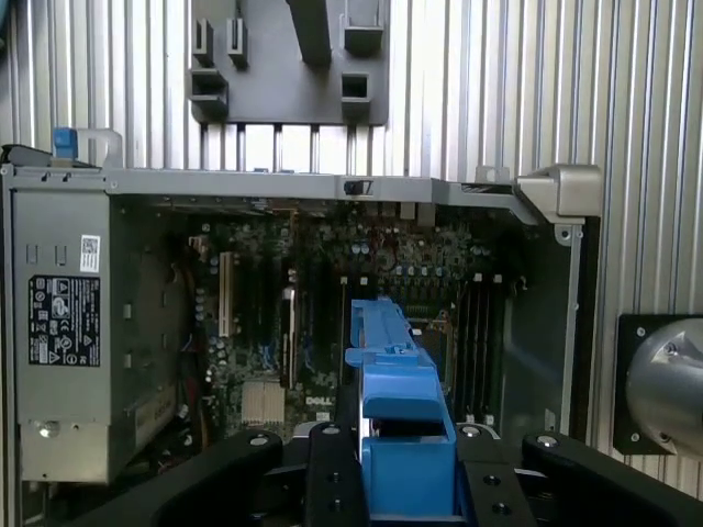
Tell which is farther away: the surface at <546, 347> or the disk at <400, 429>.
The surface at <546, 347>.
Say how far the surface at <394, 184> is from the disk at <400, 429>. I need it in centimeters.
21.1 centimeters.
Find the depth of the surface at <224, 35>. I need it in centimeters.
44.7 centimeters.
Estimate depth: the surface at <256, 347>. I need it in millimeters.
458 millimeters.
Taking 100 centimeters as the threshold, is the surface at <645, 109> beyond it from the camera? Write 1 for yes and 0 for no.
0
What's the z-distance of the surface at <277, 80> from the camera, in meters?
0.452 meters.
